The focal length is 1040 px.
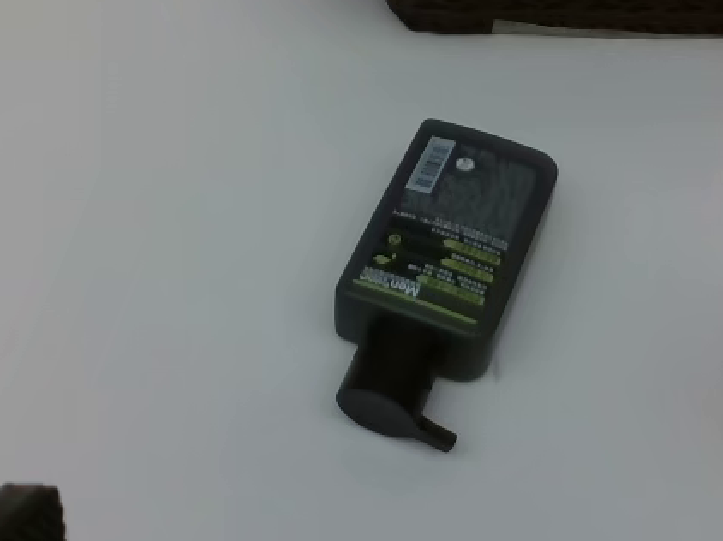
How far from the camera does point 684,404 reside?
41.7cm

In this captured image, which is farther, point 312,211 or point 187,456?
point 312,211

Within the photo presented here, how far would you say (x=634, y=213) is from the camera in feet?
1.545

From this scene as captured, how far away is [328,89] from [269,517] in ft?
0.721

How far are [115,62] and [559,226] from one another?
0.235m

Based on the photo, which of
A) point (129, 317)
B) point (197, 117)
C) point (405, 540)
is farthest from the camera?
point (197, 117)

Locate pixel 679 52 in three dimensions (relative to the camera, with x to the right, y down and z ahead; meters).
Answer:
(0.162, -0.112, 0.530)

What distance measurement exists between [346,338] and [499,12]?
19.8cm

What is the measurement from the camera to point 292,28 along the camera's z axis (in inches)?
21.12

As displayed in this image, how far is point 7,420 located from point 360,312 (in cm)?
14.4

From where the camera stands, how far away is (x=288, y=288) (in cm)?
44.8

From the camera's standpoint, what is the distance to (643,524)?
39.0 centimetres

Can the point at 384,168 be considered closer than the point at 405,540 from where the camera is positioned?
No

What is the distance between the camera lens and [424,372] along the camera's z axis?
39.5 centimetres

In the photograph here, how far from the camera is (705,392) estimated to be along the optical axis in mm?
420

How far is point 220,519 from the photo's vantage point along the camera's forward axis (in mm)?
391

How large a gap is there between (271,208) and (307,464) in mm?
126

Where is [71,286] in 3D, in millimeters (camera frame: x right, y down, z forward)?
(-124, 7, 447)

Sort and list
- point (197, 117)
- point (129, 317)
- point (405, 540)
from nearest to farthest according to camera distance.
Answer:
point (405, 540)
point (129, 317)
point (197, 117)

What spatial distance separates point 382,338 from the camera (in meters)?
0.401

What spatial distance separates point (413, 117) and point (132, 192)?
0.139 m

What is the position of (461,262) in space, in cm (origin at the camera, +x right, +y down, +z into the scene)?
(4.0, -0.3, 41.5)
